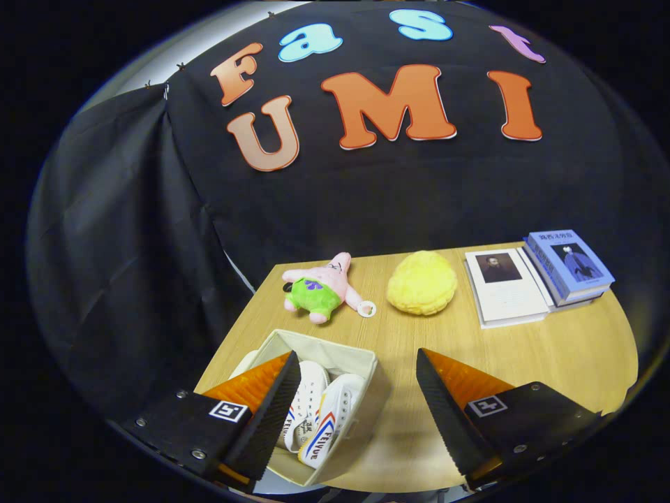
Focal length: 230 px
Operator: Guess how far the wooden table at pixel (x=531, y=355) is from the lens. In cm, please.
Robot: Its depth is about 27.2 cm.
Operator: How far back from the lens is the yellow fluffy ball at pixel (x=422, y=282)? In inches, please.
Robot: Somewhere near 17.3 in.
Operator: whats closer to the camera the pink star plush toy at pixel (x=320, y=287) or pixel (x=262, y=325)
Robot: The pink star plush toy at pixel (x=320, y=287) is closest.
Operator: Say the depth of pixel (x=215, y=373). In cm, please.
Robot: Its depth is about 46.8 cm.
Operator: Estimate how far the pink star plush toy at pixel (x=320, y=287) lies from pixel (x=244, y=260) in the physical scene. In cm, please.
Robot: It comes to 71.2 cm.
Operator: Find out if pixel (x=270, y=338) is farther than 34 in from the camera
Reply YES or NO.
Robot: NO
